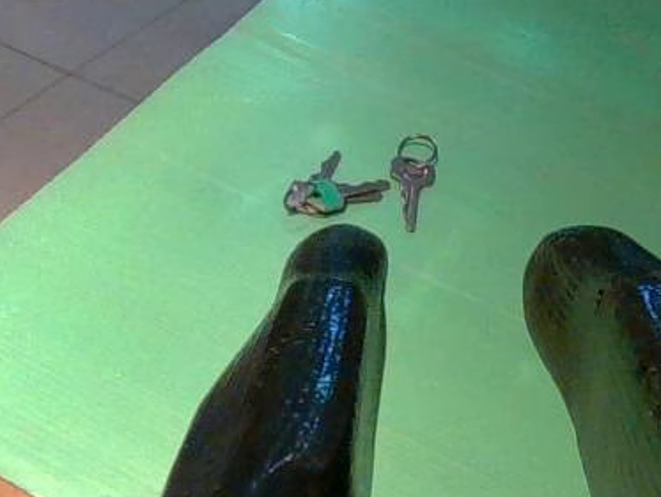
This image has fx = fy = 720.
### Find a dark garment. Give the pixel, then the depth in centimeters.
I can't see the dark garment here.

